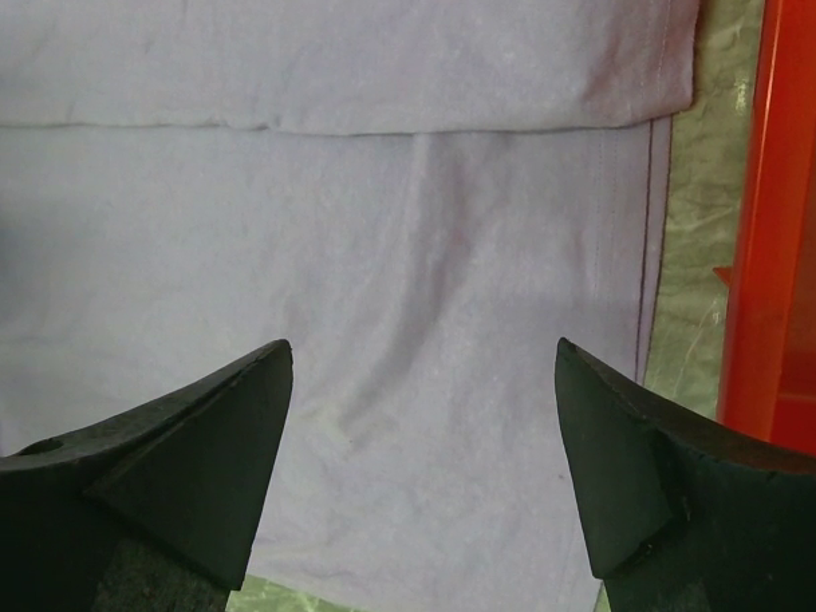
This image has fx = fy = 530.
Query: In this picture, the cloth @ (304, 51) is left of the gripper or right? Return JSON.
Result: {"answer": "left"}
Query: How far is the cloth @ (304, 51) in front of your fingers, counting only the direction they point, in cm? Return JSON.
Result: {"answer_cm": 16.4}
